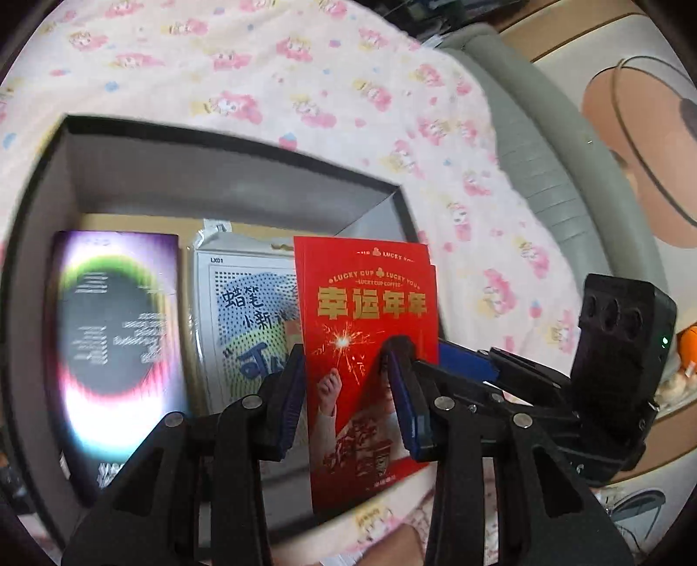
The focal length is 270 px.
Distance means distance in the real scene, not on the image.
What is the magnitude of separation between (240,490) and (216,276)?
160 millimetres

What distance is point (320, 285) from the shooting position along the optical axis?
0.428 ft

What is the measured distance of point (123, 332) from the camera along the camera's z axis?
0.400ft

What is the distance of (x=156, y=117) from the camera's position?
188mm

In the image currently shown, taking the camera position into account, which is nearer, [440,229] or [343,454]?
[343,454]

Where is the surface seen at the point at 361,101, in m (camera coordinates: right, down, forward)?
(0.031, -0.378, 0.460)

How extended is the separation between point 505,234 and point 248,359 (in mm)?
529

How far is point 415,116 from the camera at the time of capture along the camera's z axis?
20.22 inches

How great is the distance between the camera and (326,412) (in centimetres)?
11.6

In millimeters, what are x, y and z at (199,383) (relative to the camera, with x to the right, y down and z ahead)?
(-97, 65, 150)

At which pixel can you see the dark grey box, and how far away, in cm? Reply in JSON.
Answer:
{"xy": [217, 139], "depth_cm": 13.9}

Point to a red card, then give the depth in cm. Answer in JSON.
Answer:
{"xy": [366, 304], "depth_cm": 13.4}

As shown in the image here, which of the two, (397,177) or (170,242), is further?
(397,177)

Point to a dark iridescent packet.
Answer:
(113, 340)

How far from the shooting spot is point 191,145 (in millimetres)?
136

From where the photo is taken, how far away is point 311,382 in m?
0.118

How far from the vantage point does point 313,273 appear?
0.432 feet

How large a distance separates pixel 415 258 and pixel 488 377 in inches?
3.36

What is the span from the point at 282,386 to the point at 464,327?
35.0 cm

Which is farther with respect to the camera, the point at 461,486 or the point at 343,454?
the point at 343,454
